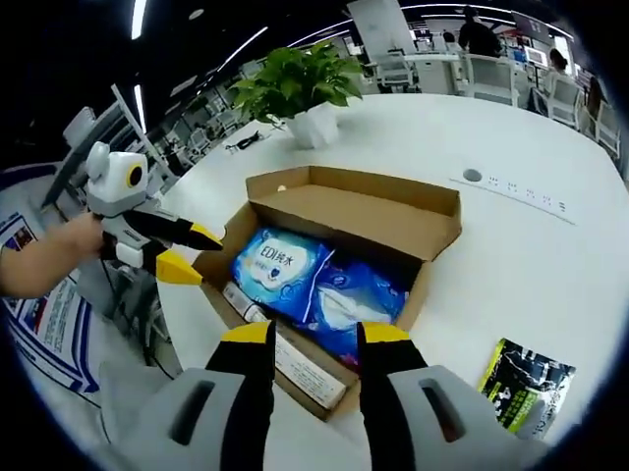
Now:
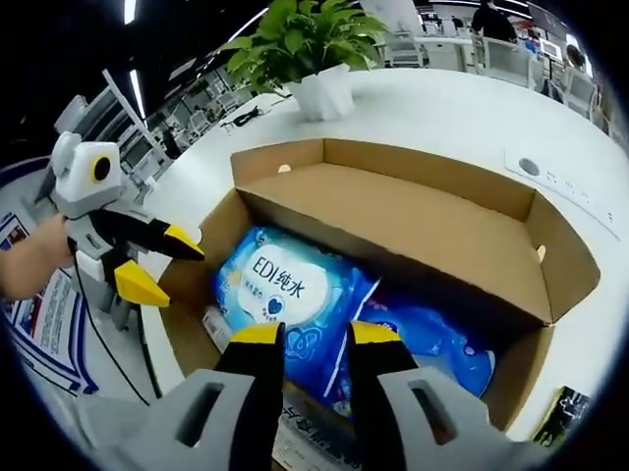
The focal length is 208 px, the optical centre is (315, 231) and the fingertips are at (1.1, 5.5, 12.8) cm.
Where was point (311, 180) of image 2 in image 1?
[301, 196]
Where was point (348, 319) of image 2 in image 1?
[315, 272]
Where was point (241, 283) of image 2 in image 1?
[252, 263]
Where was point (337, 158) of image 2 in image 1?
[319, 181]
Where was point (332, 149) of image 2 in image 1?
[316, 174]
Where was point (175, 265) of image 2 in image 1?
[206, 252]
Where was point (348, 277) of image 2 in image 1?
[318, 251]
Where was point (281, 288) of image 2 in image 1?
[279, 262]
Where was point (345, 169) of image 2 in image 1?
[325, 188]
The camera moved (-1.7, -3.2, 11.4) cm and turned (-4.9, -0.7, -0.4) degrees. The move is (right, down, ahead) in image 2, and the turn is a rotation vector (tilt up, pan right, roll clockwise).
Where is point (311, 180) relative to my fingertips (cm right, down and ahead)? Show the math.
Same point in image 1: (301, 196)
Lens distortion: small
With the camera's turn undone = (301, 196) rotated by (4.9, 0.7, 0.4) degrees = (304, 177)
Disparity in x = 304 - 311 = -7 px, too small to triangulate
Estimated depth ~ 22.6 cm
Right of the camera ~ -0.5 cm
Down from the camera ~ -5.8 cm
From the fingertips = (right, down, depth) - fingertips = (-0.5, -5.8, 22.6) - (1.1, 5.5, 12.8) = (-1.6, -11.3, 9.8) cm
Is that point where the fingertips would close? no
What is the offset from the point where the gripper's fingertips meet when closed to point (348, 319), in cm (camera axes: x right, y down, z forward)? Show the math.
Same point in image 1: (315, 272)
Lens distortion: too large to triangulate
Estimated depth ~ 12.8 cm
Right of the camera ~ 2.2 cm
Down from the camera ~ 5.8 cm
From the fingertips = (right, down, depth) - fingertips = (2.2, 5.8, 12.8) - (1.1, 5.5, 12.8) = (1.1, 0.3, 0.0) cm
Is that point where the fingertips would close? yes
